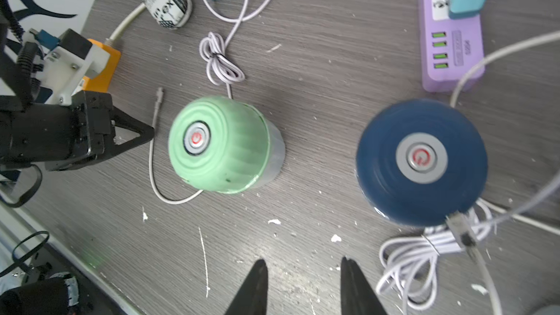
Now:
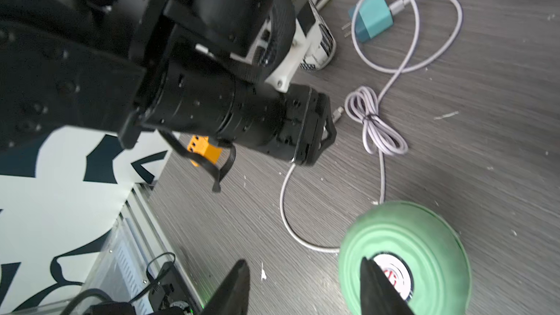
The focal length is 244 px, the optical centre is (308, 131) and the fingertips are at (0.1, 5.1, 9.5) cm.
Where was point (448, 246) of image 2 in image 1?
[246, 116]
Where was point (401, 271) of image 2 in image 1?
[204, 131]
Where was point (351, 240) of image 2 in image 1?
[175, 123]
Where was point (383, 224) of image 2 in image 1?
[196, 103]
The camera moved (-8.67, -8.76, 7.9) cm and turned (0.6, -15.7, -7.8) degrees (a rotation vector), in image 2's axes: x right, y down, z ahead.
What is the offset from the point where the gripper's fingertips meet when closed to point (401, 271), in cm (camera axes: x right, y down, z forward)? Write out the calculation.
Same point in image 1: (204, 131)
Lens distortion: small
Corrected for the turn = (204, 131) rotated by (-0.6, 15.7, 7.8) degrees = (277, 125)
Shift in y = 125 - 271 = -146 px
Pixels from centre = 125 - 131 = -6 px
Depth = (focal length · move down - pixels from centre · move ahead) / shift = (244 · (-8.76) - (-6) · 7.9) / (-146) = (-2137.44 - (-47.4)) / (-146) = -2090.04 / (-146) = 14.3 cm
Right of the camera ≈ 5.5 cm
Down from the camera ≈ 7.7 cm
Offset = (right, down, depth) - fingertips = (5.5, 7.7, 14.3) - (0.1, 5.1, 9.5) = (5.4, 2.6, 4.8) cm
Would closing now pinch that exact spot? no
